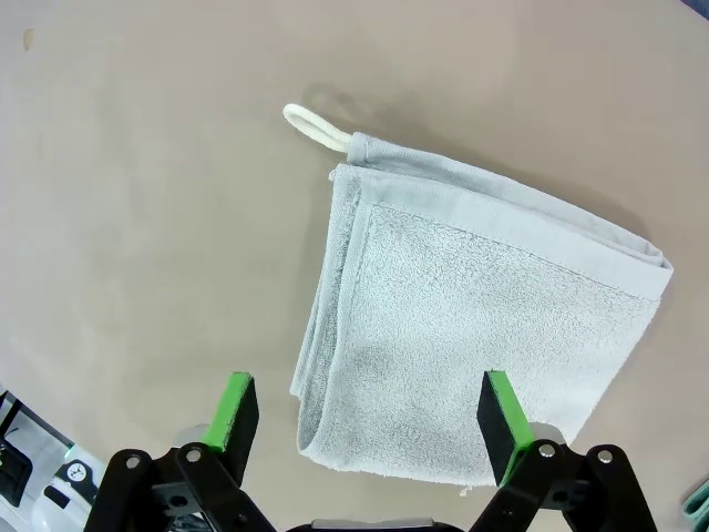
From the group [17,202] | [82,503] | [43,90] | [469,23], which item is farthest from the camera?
[82,503]

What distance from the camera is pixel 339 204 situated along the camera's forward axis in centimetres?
18.6

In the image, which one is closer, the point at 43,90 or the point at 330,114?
the point at 330,114

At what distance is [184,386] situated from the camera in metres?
0.299

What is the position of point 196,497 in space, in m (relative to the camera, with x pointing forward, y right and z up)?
(0.075, -0.036, -0.050)

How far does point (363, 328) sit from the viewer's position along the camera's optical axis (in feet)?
0.667

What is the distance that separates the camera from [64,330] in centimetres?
31.9

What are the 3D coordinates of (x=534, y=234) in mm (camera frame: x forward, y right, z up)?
(167, 80, 17)

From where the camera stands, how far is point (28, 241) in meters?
0.285

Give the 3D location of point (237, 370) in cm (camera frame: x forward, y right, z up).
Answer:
(27.5, -8.5, -7.0)

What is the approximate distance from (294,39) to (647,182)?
0.195 metres

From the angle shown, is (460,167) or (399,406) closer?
(460,167)

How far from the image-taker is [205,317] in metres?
0.262

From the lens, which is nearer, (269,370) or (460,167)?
(460,167)

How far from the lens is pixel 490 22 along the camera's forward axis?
0.508ft

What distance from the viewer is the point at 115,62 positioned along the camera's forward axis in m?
0.200

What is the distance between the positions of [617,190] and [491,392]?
0.424 feet

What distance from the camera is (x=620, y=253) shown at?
160mm

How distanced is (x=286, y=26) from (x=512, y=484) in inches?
8.30

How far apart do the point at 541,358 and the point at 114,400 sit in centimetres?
38.1

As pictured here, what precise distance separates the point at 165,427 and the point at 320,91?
0.323 metres

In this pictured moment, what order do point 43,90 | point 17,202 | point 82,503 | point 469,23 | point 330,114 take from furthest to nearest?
point 82,503, point 17,202, point 43,90, point 330,114, point 469,23

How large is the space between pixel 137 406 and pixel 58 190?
21.0cm
